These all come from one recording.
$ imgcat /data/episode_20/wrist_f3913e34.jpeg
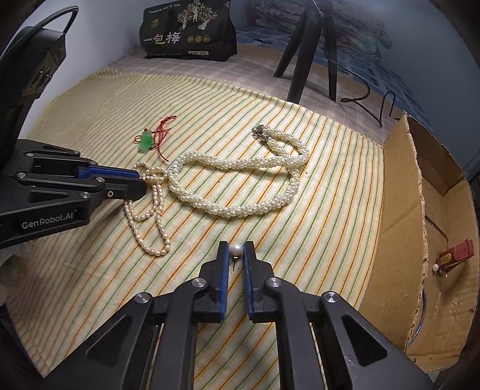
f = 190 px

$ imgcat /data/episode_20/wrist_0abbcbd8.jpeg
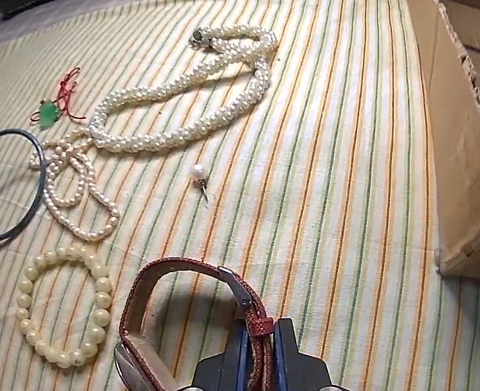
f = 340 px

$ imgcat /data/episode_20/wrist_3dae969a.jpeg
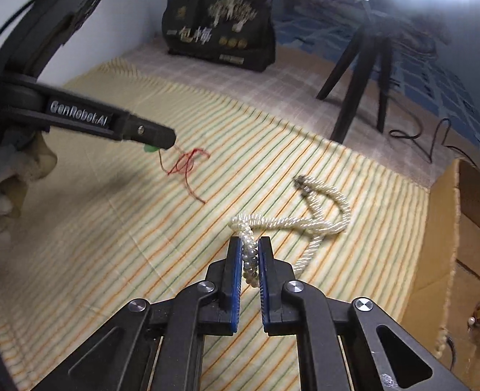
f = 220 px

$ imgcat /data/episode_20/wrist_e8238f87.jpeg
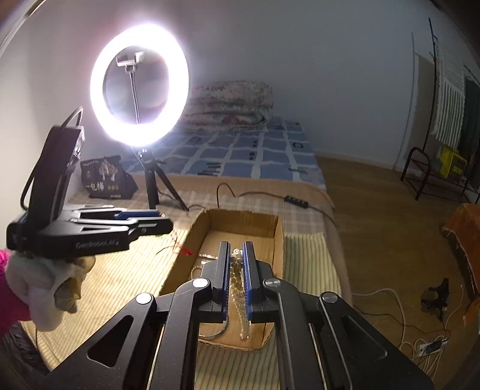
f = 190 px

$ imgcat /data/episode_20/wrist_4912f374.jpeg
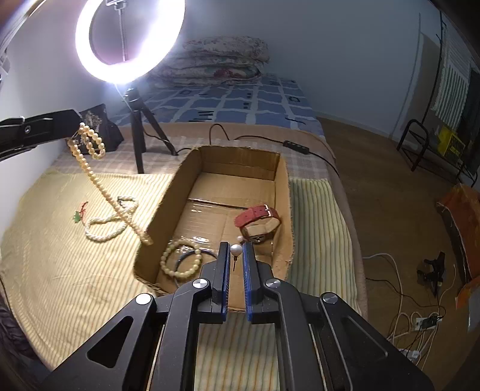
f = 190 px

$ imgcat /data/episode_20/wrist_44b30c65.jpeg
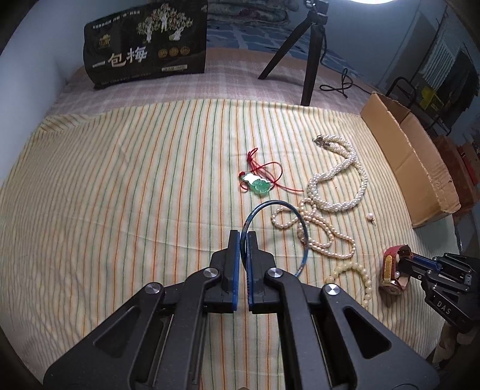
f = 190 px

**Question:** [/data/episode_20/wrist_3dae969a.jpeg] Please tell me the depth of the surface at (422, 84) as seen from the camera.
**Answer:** 0.452 m.

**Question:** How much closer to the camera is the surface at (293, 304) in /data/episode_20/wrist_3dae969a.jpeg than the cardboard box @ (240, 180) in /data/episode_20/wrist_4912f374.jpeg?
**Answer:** 0.286 m.

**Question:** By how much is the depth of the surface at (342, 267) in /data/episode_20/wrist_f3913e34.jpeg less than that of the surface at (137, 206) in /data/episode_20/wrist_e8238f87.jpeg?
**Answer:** 0.401 m.

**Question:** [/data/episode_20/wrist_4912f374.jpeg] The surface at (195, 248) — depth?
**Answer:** 0.251 m.

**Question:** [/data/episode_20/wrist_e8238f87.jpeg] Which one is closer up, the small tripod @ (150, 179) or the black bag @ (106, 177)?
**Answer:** The small tripod.

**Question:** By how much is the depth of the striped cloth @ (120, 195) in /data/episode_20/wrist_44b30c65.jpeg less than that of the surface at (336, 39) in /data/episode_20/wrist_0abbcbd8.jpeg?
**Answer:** 0.054 m.

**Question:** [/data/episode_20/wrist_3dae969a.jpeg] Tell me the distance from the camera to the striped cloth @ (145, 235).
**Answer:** 0.182 m.

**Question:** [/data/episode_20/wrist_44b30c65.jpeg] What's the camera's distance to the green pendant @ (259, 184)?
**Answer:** 0.183 m.

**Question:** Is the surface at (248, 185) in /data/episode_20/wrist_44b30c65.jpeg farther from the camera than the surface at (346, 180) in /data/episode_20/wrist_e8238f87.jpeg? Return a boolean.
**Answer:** False

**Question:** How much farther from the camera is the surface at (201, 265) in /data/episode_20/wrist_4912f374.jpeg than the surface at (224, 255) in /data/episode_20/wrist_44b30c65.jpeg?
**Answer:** 0.147 m.

